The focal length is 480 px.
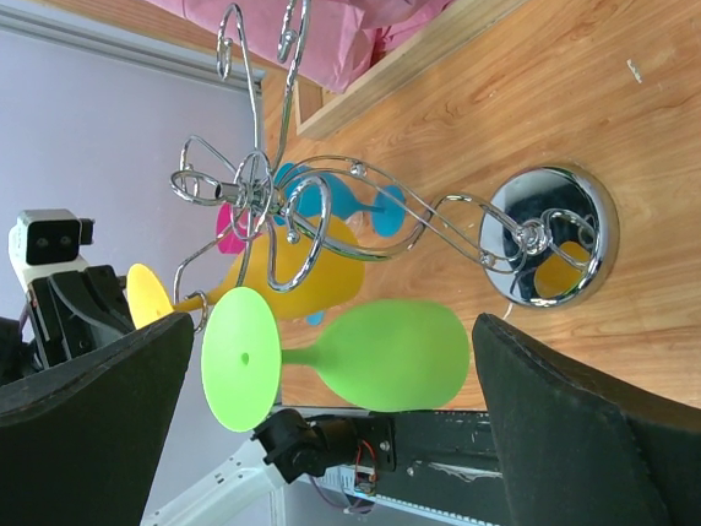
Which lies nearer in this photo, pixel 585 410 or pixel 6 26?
pixel 585 410

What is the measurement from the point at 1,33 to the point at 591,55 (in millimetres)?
972

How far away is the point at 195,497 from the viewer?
599mm

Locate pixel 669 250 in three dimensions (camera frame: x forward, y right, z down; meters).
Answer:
(0.390, 0.264, -0.010)

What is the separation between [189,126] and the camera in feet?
3.345

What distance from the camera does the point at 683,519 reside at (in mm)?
60

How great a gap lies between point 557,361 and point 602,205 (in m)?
0.374

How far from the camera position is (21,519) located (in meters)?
0.074

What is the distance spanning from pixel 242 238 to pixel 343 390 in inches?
4.47

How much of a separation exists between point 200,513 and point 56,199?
1.969 feet

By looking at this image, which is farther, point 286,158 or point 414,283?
point 286,158

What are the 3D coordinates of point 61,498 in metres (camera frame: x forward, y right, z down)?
(0.084, -0.051, 0.042)

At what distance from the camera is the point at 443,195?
1.955 feet

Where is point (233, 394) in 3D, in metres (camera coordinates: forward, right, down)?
(0.256, -0.063, 0.070)

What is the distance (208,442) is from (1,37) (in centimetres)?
82.9

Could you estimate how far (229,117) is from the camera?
1082 mm

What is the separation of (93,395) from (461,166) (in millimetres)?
541

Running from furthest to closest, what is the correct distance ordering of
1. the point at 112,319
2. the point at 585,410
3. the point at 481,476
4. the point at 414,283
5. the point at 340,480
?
the point at 340,480 → the point at 414,283 → the point at 481,476 → the point at 112,319 → the point at 585,410

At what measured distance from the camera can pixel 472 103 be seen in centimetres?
57.0

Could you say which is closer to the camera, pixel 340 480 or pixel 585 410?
pixel 585 410

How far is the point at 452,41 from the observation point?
575mm

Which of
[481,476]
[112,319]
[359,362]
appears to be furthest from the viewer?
[481,476]

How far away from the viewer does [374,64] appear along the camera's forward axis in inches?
27.82
